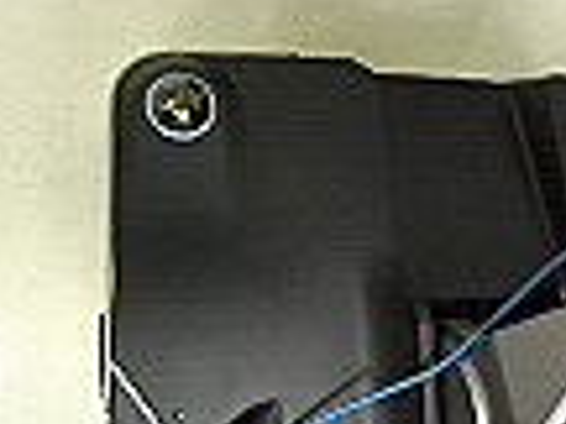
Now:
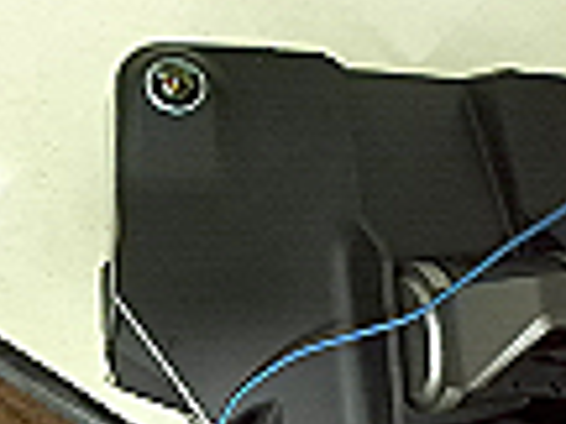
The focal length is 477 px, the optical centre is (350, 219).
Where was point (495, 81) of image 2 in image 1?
[543, 86]
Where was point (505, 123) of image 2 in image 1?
[558, 139]
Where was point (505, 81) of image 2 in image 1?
[555, 86]
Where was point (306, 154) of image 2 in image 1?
[330, 183]
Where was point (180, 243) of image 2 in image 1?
[186, 292]
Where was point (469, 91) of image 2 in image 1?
[514, 98]
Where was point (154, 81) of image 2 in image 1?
[156, 102]
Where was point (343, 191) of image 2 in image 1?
[372, 226]
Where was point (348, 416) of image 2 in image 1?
out of view
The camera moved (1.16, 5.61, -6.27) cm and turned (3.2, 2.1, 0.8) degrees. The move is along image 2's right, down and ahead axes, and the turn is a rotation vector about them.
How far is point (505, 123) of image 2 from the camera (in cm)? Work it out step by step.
In image 1: (558, 139)
Lens distortion: small
Corrected for the turn = (558, 139) rotated by (-3.2, -2.1, -0.8) degrees = (535, 164)
Disparity in y = 164 - 123 = 41 px
Pixels from centre = 164 - 219 = -55 px
Depth = (focal length × move down - pixels from centre × move ahead) / disparity = (477 × 5.61 - (-55) × (-6.27)) / 41 = (2675.97 - 344.85) / 41 = 2331.12 / 41 = 56.9 cm
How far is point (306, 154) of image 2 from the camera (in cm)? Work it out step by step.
In image 1: (330, 183)
Lens distortion: small
Corrected for the turn = (330, 183) rotated by (-3.2, -2.1, -0.8) degrees = (312, 210)
Disparity in y = 210 - 154 = 56 px
Pixels from centre = 210 - 219 = -9 px
Depth = (focal length × move down - pixels from centre × move ahead) / disparity = (477 × 5.61 - (-9) × (-6.27)) / 56 = (2675.97 - 56.43) / 56 = 2619.54 / 56 = 46.8 cm
